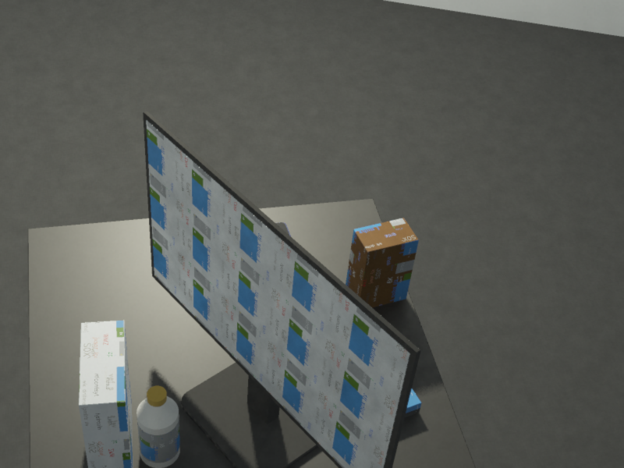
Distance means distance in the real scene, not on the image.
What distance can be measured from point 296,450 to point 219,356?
0.241 metres

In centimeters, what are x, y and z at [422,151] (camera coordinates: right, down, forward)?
(38.7, -28.9, 338.0)

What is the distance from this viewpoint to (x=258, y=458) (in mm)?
1563

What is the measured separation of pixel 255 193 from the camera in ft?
10.347

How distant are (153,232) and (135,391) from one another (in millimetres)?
276

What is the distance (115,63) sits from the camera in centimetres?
362.0

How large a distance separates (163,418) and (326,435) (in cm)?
25.2

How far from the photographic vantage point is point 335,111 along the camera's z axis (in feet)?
11.510

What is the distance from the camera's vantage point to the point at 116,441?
143.2cm

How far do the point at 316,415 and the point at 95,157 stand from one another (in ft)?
6.579

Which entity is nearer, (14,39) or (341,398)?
(341,398)

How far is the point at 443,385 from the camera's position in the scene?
171.1cm

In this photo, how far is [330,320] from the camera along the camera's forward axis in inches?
50.48

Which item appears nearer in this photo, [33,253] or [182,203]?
[182,203]

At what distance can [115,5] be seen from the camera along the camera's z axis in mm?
3910

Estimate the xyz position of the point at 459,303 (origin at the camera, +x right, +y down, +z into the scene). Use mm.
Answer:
(441, 206, 2873)

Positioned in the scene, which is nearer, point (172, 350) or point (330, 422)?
point (330, 422)
